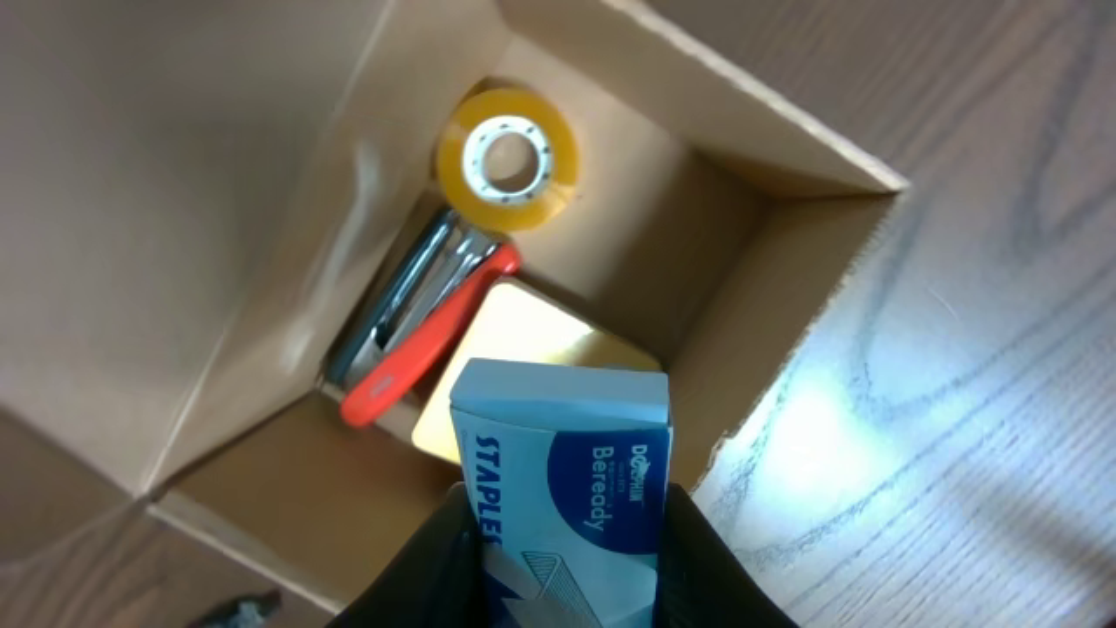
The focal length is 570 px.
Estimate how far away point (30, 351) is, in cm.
16.0
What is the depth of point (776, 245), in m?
0.20
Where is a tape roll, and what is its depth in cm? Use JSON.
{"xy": [506, 208], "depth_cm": 22.7}
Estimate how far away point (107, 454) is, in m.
0.16
